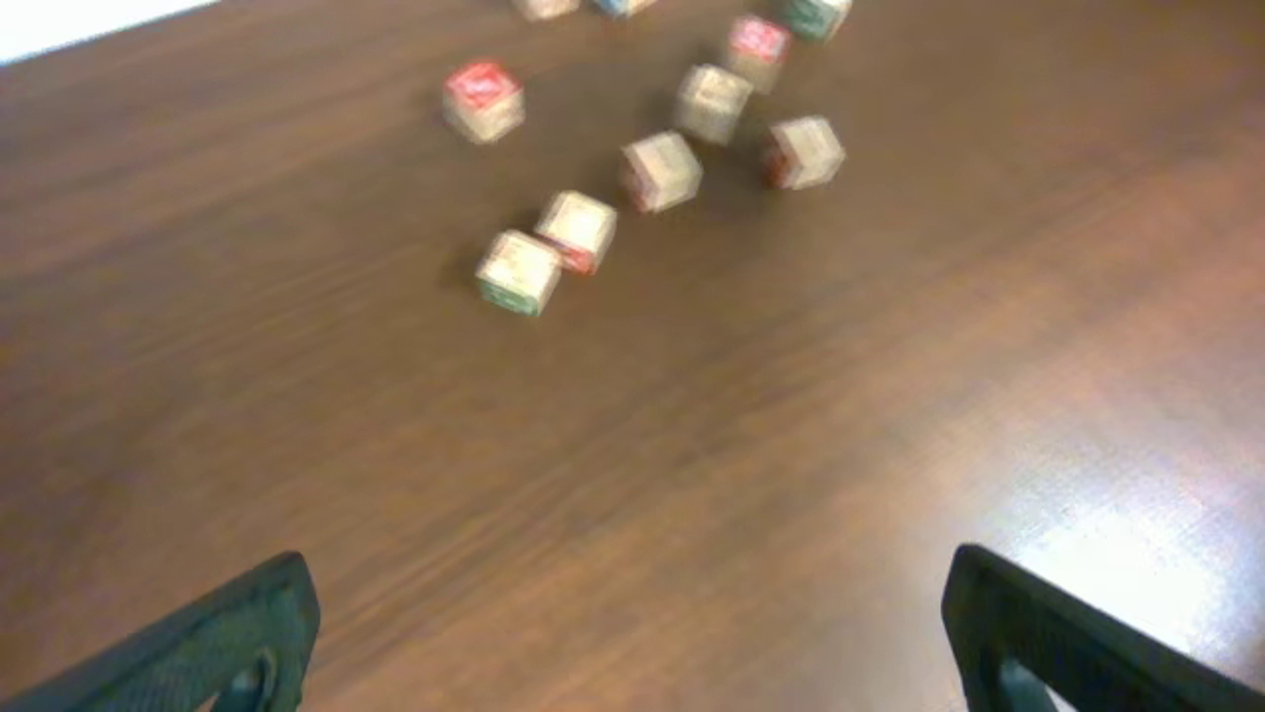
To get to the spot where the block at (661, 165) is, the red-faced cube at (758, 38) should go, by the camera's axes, 6.5 cm to the left, 9.6 cm down and 4.2 cm back.
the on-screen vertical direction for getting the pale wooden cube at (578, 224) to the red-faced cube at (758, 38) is up
